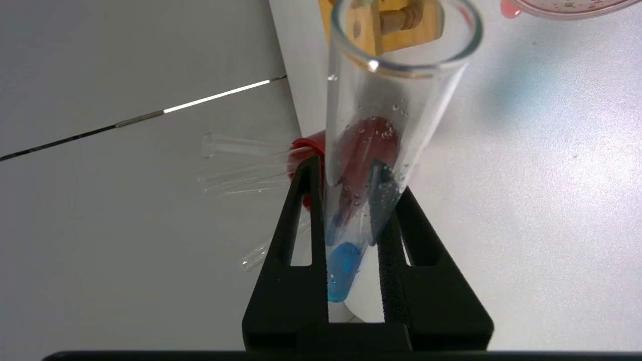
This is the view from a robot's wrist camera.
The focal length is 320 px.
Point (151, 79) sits 31.9 centimetres from the camera.
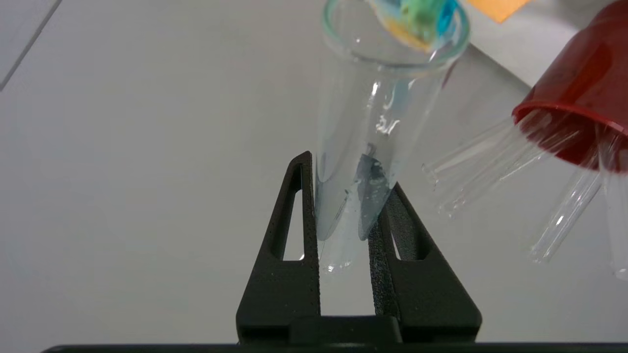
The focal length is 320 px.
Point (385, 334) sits 6.1 centimetres from the camera.
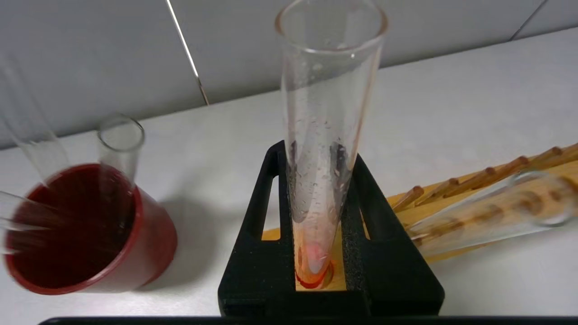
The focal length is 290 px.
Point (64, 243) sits 19.5 centimetres from the camera.
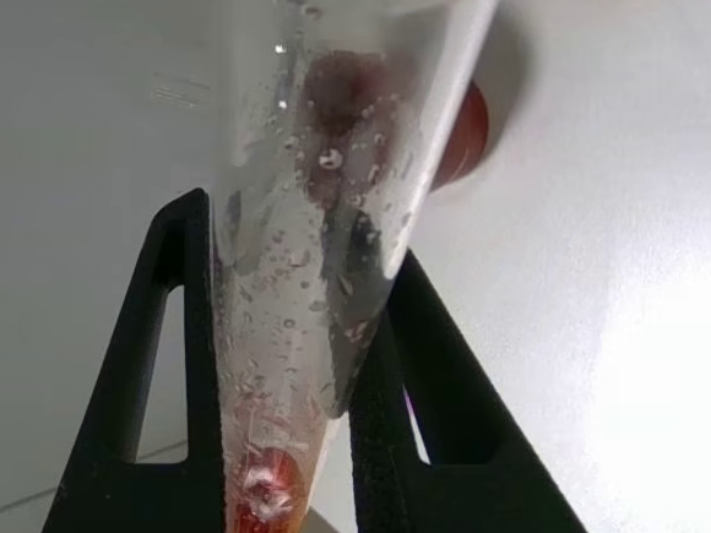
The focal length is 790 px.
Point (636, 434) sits 44.3 centimetres from the camera.
